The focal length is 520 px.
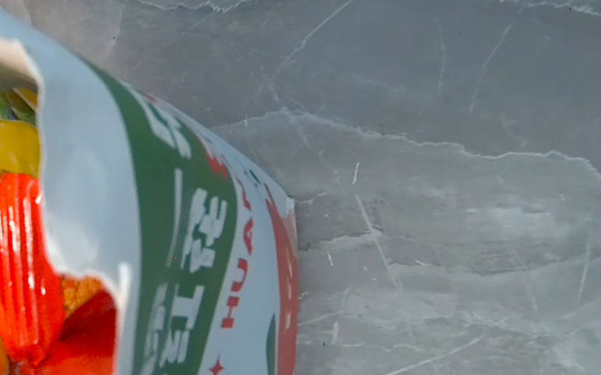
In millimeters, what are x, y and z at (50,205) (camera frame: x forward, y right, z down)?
(62, -32, 2)

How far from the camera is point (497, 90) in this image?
1.074ft

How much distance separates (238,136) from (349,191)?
0.238ft

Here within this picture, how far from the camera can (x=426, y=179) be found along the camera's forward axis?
0.32 meters

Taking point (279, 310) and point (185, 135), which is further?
point (279, 310)

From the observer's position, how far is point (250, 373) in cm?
13.4

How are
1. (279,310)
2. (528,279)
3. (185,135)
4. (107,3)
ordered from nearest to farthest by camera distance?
(185,135), (279,310), (528,279), (107,3)

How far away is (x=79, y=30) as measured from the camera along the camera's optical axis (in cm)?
37.3

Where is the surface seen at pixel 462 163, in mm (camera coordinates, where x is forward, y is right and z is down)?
(319, 77, -11)

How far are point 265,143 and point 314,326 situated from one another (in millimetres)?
105

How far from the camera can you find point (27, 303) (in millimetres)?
93

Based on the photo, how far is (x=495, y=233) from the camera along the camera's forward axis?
30.8 cm

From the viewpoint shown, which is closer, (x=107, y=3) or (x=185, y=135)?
(x=185, y=135)

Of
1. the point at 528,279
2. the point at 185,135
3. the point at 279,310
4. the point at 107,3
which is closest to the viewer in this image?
the point at 185,135

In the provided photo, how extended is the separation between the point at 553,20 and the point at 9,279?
1.034 feet

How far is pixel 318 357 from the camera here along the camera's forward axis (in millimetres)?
297

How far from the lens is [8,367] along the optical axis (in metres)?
0.10

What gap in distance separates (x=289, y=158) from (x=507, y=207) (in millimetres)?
109

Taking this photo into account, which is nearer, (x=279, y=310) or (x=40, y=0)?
(x=279, y=310)

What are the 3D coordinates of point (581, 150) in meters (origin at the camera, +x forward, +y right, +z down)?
(0.315, 0.126, -0.016)

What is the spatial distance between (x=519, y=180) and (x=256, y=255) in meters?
0.21

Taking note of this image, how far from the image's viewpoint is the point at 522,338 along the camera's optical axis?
294mm
